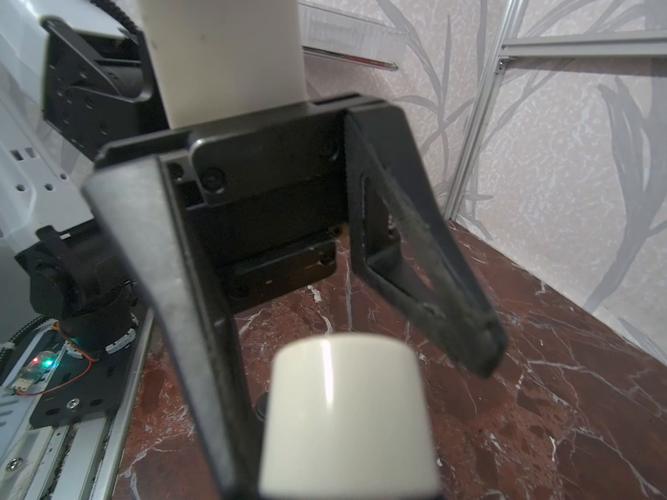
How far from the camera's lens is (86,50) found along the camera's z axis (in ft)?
0.500

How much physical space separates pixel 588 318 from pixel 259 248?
2.035 feet

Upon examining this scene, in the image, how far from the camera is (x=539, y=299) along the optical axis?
1.726 ft

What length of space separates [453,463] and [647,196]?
513 millimetres

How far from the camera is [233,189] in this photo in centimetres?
9.3

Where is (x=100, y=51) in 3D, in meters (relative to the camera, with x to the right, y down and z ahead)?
(-0.139, -0.111, 0.167)

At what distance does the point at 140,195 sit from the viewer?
2.70 inches

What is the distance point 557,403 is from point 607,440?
4.9 centimetres

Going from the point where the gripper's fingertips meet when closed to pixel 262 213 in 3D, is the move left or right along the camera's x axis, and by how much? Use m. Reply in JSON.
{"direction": "left", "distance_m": 0.026}

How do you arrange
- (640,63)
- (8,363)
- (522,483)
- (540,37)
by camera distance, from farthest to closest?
(540,37), (640,63), (8,363), (522,483)

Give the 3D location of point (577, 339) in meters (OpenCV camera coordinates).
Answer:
(0.387, 0.133, 0.448)

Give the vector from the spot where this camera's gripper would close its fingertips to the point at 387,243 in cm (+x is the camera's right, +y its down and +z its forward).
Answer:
(2.4, -5.3, 2.1)

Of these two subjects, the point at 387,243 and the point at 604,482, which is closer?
the point at 387,243

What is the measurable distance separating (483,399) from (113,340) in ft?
1.465

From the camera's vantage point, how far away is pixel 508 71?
2.162 feet

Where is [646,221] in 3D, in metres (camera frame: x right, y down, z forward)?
(0.510, -0.044, 0.463)

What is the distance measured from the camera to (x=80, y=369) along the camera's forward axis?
0.307 metres

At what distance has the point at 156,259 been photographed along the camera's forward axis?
61 millimetres

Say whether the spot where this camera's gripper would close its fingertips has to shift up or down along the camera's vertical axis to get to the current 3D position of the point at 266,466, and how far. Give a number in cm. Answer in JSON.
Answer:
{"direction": "up", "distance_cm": 2.4}

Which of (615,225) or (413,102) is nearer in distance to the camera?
(615,225)

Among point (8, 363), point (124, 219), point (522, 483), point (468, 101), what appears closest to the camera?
point (124, 219)

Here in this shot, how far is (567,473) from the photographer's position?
285 mm

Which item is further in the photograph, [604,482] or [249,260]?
[604,482]

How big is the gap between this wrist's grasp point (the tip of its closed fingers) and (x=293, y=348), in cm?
6.6

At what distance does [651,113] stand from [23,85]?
74.8 cm

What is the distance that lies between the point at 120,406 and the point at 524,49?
34.61 inches

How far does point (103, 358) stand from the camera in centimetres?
32.1
